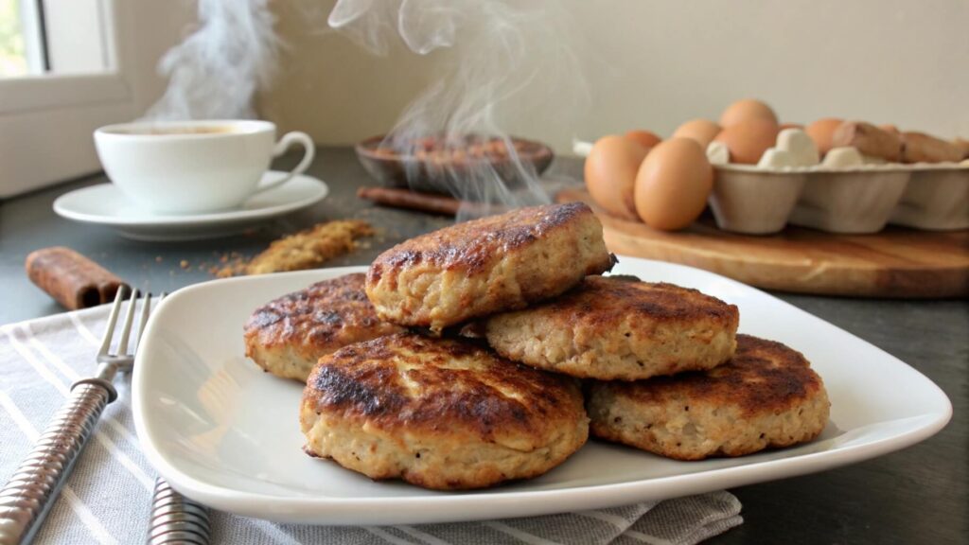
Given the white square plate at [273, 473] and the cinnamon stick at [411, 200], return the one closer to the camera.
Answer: The white square plate, I think.
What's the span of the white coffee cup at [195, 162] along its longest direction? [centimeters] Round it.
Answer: Looks like 11 centimeters.
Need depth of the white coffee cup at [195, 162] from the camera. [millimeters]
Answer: The white coffee cup at [195, 162] sits about 598 millimeters away.
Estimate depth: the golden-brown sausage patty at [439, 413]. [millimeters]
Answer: It's 349 millimeters away.
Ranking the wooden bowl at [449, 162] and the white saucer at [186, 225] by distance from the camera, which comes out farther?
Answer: The wooden bowl sits farther back.
